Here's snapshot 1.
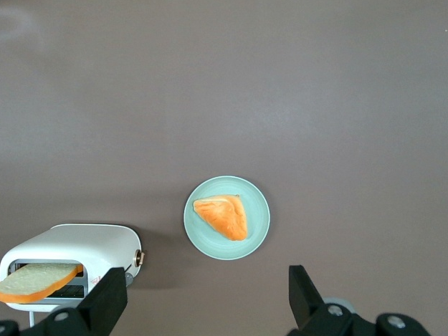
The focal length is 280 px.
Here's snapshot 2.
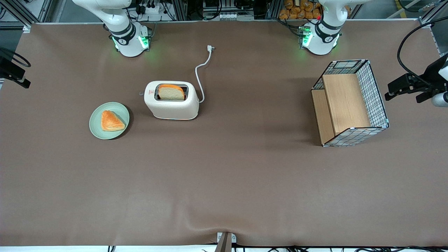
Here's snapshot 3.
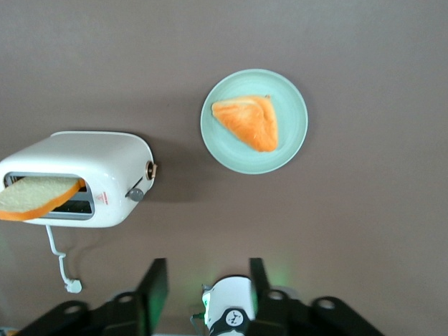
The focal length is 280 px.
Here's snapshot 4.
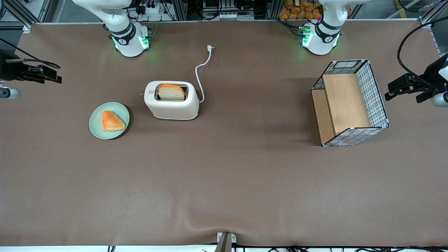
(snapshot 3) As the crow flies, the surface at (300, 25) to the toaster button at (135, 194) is 39.8cm.
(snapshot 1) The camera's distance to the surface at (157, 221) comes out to 66.9cm.
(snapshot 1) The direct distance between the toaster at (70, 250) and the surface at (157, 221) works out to 20.1cm.
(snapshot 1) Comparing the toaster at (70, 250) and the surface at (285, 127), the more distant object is the surface at (285, 127).
